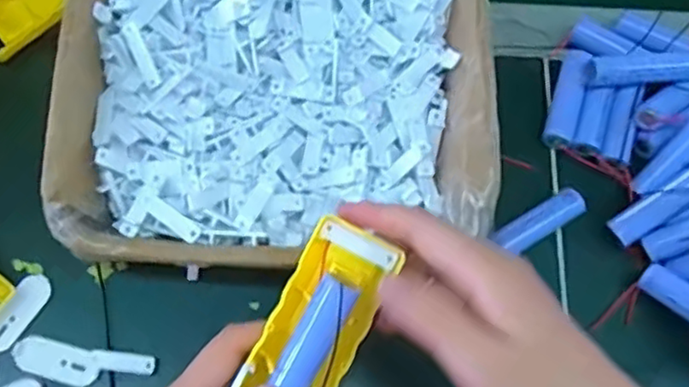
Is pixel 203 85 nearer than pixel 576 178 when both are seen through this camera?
Yes

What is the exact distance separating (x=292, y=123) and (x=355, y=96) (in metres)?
0.039

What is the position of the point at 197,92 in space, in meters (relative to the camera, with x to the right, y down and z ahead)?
(-0.081, -0.056, 0.353)

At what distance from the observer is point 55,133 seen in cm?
32.2

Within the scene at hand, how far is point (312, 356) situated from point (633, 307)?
0.710 feet

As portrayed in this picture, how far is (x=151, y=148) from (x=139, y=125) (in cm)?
1.4

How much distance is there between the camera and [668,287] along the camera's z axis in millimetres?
386

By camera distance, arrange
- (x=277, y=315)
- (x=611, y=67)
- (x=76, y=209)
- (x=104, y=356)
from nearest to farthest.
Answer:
(x=277, y=315) < (x=76, y=209) < (x=104, y=356) < (x=611, y=67)

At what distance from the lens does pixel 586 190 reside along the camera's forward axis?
0.422 metres

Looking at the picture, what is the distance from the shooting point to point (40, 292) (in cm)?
36.9

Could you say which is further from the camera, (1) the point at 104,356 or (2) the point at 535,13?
(2) the point at 535,13

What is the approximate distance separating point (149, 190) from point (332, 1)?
0.498 ft

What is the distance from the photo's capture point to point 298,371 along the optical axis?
28.3 centimetres

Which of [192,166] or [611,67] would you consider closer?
[192,166]

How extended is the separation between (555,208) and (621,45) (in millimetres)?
121

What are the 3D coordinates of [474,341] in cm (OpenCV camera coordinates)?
(5.1, 5.8, 25.9)

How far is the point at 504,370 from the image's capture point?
25.4 centimetres

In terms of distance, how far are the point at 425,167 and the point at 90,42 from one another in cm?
19.8

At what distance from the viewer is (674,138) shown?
407mm

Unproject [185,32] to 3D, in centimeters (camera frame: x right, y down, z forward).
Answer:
(-9.0, -9.1, 36.2)

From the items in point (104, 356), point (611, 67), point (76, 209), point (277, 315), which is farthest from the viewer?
point (611, 67)

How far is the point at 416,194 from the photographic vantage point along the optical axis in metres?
0.361

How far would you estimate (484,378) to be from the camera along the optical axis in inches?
10.04
